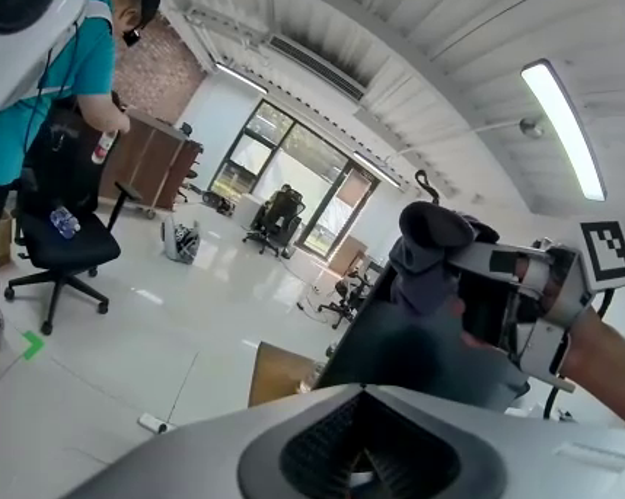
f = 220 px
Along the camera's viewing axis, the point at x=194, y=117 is 4.65 metres out.
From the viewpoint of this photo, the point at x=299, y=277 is 3.62 metres away.
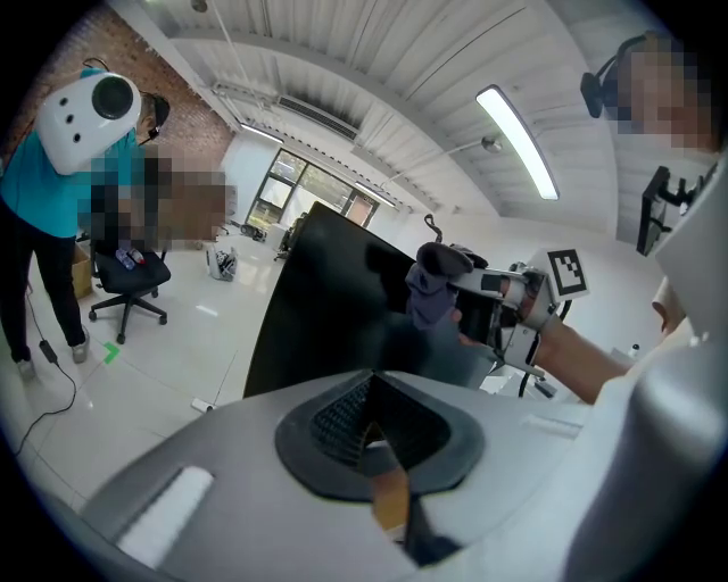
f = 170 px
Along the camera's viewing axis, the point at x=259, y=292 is 2.05 metres out.
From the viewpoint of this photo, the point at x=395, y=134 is 2.08 metres away.
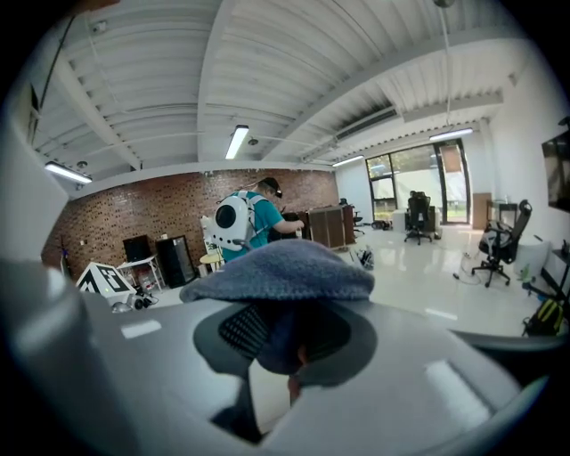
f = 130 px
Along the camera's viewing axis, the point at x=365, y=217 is 5.01 metres out.
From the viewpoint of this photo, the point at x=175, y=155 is 2.42 metres away.
